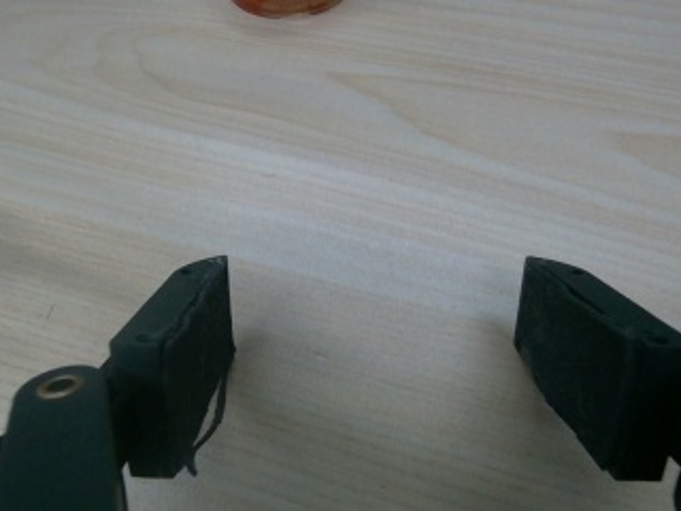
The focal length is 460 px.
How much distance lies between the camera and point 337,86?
0.478 ft

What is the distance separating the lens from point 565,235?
4.72 inches

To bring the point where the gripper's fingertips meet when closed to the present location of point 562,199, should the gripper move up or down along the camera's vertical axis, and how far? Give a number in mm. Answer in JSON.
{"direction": "up", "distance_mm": 22}

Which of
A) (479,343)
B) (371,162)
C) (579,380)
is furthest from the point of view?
(371,162)

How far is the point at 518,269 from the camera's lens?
0.380 feet

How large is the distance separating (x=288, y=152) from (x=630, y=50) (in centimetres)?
11.7

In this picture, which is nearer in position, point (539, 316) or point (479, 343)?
point (539, 316)

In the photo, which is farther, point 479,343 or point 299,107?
point 299,107

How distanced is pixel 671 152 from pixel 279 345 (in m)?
0.121

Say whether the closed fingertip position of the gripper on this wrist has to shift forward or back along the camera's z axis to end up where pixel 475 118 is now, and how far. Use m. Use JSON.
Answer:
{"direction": "forward", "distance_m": 0.026}

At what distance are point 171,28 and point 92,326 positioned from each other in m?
0.109

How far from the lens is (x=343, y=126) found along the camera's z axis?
0.138 metres

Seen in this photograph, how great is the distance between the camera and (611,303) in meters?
0.071

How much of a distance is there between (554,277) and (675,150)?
8.4 cm

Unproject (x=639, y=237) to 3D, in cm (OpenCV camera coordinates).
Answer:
(7.7, -0.5, 11.9)

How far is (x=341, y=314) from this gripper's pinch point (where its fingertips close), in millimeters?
10

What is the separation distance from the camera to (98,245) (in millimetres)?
121

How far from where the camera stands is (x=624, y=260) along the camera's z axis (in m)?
0.116

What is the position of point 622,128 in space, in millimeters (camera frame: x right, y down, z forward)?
(83, -37, 136)

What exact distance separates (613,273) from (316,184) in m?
0.079

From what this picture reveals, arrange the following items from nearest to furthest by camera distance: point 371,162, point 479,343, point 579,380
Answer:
point 579,380 → point 479,343 → point 371,162

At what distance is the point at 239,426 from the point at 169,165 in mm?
76

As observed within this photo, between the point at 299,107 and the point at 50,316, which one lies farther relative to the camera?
the point at 299,107

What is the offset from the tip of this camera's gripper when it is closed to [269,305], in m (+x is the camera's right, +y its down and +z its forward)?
(-0.024, 0.006, 0.000)

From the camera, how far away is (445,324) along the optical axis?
0.110 metres

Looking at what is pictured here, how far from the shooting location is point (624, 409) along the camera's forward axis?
0.064 metres

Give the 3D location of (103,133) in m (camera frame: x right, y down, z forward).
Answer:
(-0.072, -0.037, 0.139)
